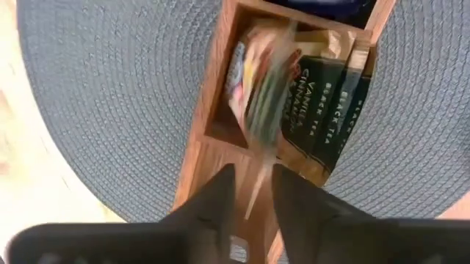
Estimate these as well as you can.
**Relative to the photo, should the wooden tray @ 206,151 be pushed down or up so it arrives at the dark packet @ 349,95?**
up

**To put the dark packet where the wooden tray @ 206,151 is, should it go right or left in the photo?**
left

**in terms of distance from the camera, is the dark packet farther or closer than the wooden tray @ 206,151?**
closer

